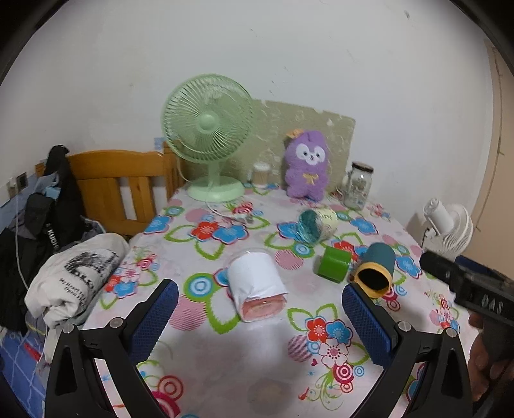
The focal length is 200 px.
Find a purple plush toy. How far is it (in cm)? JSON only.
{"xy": [306, 164], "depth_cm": 55.6}
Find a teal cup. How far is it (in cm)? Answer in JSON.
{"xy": [376, 268], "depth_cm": 26.2}
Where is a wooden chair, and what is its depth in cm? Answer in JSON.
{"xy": [118, 186], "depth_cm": 64.2}
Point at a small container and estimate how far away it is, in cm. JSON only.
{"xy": [261, 173], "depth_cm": 61.8}
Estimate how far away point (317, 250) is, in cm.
38.5
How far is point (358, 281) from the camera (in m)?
0.300
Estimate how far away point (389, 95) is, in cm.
49.6
